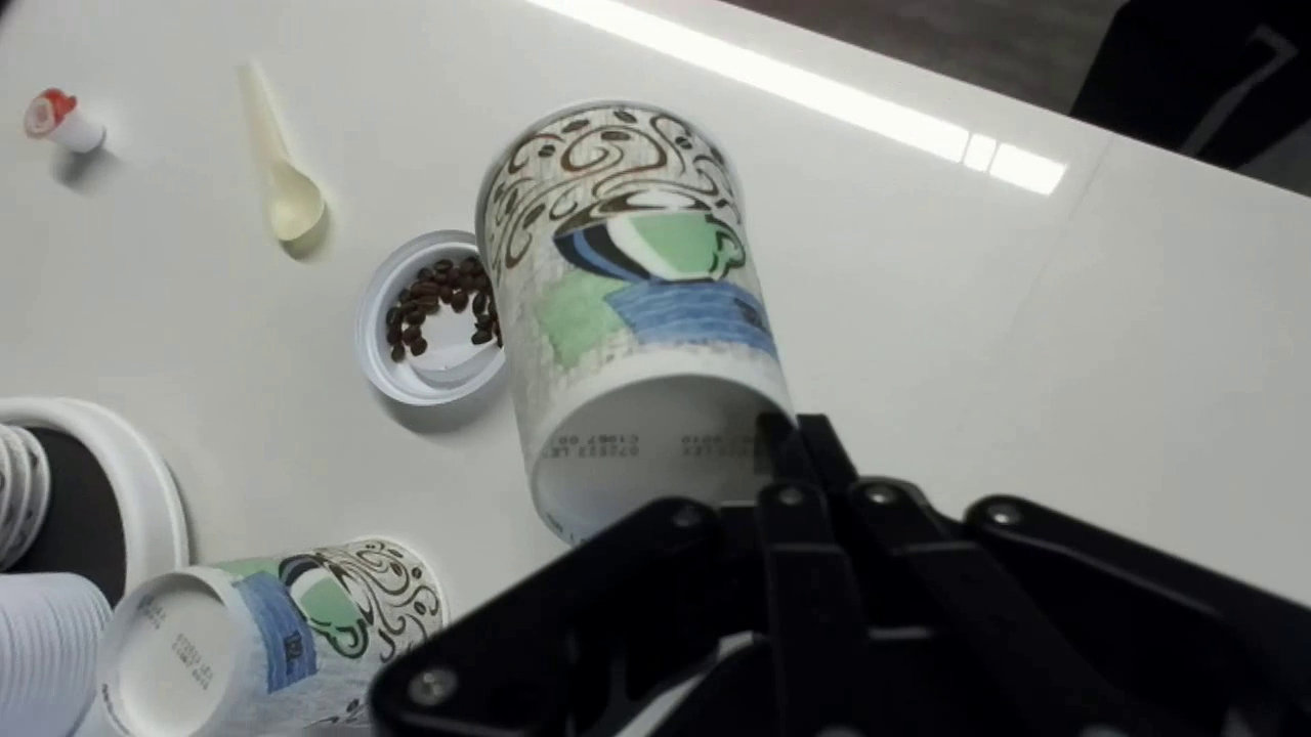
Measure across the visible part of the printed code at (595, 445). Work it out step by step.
Actual size ≈ 2.0 cm
Endpoints: (548, 448), (638, 444)
Apparent size = √((638 − 548)² + (448 − 444)²) = 90 px
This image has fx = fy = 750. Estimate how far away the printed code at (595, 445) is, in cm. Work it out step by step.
Distance = focal length × actual size / apparent size = 750 × 2.0 / 90 = 16.7 cm
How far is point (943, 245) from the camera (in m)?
0.34
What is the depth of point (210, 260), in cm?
45.3
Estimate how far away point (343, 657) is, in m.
0.29
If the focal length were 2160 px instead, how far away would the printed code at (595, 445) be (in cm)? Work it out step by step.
Distance = focal length × actual size / apparent size = 2160 × 2.0 / 90 = 48.0 cm
